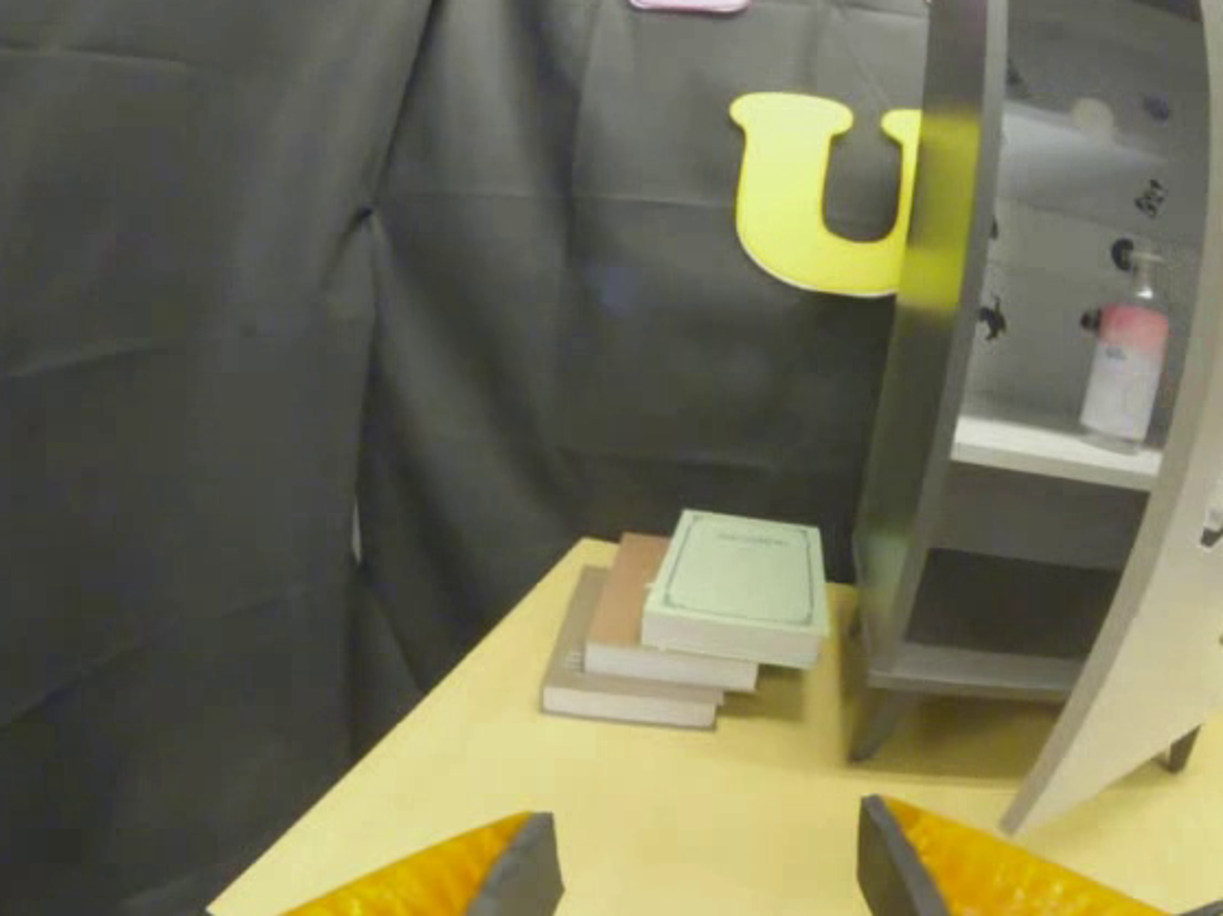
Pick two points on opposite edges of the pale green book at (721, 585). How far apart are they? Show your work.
Physical size: about 18.5 cm
Edges: (656, 577), (827, 599)
Size in the image = sqrt((827 - 656)^2 + (599 - 577)^2) = 172 px
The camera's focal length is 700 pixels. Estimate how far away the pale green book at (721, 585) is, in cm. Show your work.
Depth = focal length * physical size / size in the image = 700 * 18.5 / 172 = 75.3 cm
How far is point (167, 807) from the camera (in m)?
0.641
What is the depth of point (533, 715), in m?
0.649
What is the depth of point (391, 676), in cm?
112.8
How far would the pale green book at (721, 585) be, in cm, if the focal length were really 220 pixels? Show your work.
Depth = focal length * physical size / size in the image = 220 * 18.5 / 172 = 23.7 cm
